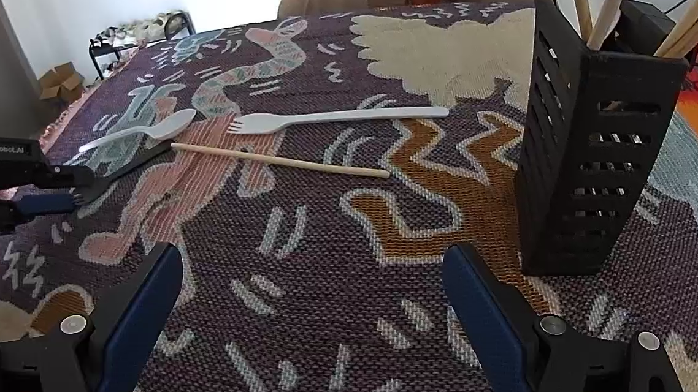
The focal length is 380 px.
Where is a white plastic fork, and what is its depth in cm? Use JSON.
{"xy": [262, 121], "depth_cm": 31.7}
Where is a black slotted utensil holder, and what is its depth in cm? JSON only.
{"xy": [599, 113], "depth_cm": 10.1}
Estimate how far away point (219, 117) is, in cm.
34.4
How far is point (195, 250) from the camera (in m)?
0.225
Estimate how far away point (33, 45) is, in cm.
218.9
